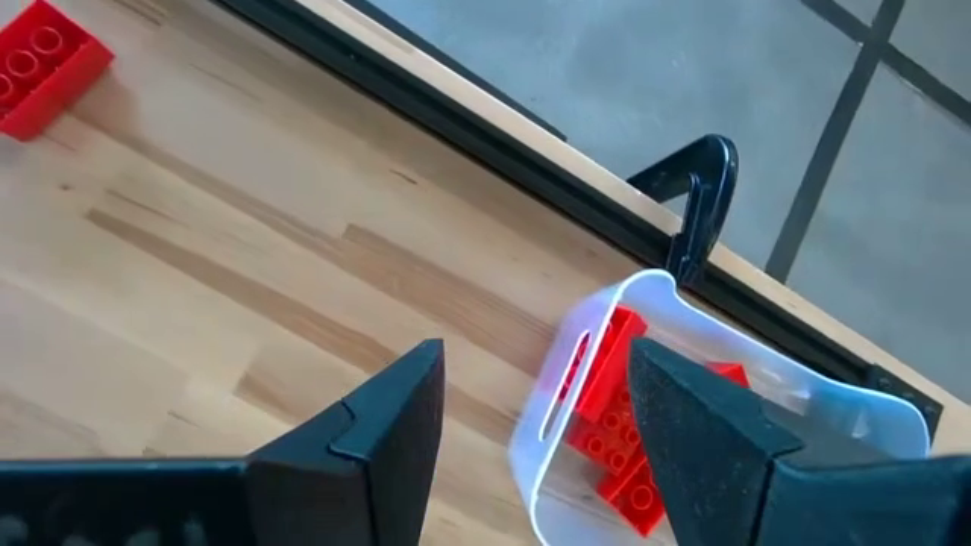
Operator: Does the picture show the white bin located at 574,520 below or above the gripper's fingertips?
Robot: below
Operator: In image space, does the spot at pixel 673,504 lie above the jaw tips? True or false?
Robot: false
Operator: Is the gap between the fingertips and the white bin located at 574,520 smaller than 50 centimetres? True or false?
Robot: true
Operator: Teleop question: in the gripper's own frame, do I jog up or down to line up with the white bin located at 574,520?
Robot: down
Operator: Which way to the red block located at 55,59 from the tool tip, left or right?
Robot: left
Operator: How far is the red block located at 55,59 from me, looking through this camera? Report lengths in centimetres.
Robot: 24.3 centimetres
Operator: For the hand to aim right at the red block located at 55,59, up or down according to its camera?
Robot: up
